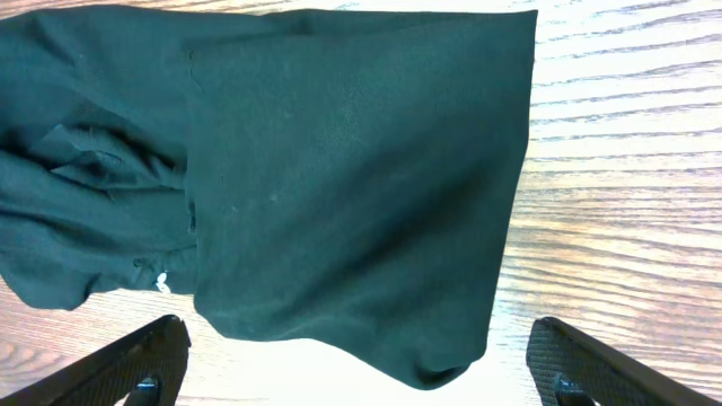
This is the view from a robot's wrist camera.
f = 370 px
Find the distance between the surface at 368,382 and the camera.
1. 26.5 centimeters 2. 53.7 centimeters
1. 26.5 centimeters

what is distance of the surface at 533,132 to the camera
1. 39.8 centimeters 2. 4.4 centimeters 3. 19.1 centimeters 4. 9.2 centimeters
3. 19.1 centimeters

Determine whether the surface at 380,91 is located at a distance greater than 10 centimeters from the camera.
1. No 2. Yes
2. Yes

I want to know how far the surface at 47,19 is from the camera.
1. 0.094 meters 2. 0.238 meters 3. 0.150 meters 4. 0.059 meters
2. 0.238 meters

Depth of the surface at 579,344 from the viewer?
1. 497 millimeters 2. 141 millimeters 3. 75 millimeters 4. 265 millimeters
3. 75 millimeters

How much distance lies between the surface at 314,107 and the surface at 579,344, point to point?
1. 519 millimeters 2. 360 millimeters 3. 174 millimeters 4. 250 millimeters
3. 174 millimeters

